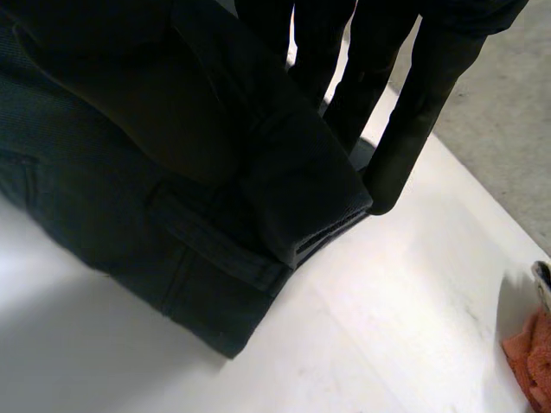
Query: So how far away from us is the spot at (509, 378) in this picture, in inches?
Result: ~12.1 in
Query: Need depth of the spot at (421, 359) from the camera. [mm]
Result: ~258 mm
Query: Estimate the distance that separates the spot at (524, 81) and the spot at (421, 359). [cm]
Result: ~53.5 cm
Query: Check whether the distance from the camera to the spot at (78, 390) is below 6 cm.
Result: no
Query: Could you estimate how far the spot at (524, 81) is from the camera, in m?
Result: ~0.560 m
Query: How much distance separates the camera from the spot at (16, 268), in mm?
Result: ~149 mm
